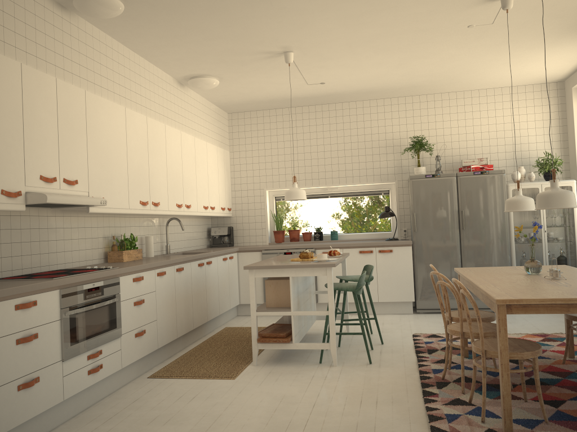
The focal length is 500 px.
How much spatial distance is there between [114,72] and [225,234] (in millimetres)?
3229

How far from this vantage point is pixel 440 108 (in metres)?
6.78

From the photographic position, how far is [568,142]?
6439 mm

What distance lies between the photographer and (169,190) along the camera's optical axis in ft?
17.4

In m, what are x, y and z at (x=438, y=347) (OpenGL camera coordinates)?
(1.36, -1.24, -4.55)

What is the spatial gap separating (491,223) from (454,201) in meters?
0.52

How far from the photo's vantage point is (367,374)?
3907 millimetres

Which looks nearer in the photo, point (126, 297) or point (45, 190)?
point (45, 190)

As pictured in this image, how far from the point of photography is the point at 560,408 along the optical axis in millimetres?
3019

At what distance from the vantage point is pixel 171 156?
5.38 m

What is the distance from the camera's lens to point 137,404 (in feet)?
11.4

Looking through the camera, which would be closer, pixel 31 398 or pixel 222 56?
pixel 31 398

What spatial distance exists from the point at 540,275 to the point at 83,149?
3.49 meters

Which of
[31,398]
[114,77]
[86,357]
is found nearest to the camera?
[31,398]

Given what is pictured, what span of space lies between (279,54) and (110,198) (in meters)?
2.16

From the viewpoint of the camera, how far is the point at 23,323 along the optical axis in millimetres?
2818

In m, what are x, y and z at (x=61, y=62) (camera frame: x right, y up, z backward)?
(-1.65, 1.09, -3.64)

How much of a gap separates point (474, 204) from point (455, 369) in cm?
283

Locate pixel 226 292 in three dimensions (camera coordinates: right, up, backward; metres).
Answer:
(-0.77, -1.00, -6.22)

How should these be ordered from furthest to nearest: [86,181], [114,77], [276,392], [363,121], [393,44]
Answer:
[363,121] → [393,44] → [114,77] → [86,181] → [276,392]

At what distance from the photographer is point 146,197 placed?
4786mm

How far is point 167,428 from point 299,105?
5.05 m

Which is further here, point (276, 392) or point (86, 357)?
point (276, 392)
